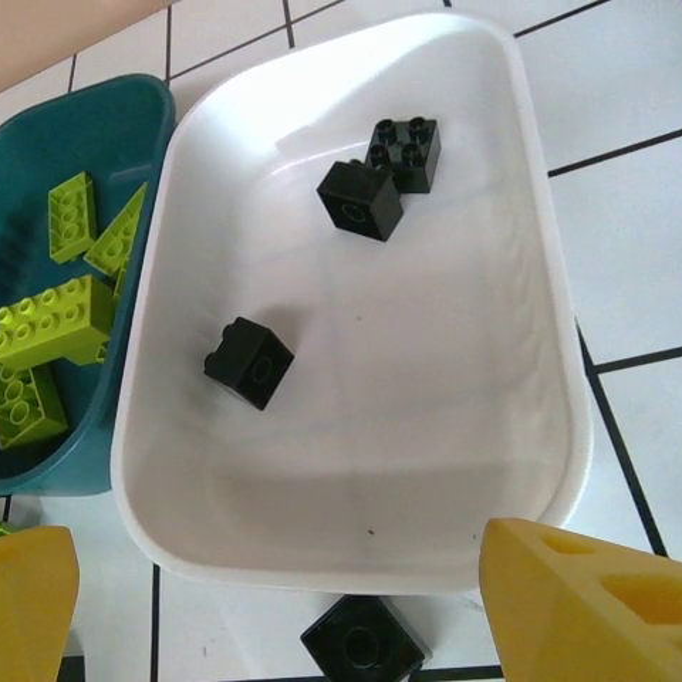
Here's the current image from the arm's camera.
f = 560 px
Estimate the white tub's real width, not how big it looks in the image. I need it in m. Format: JSON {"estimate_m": 0.165}
distance camera the white tub
I need it in m. Format: JSON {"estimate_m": 0.240}
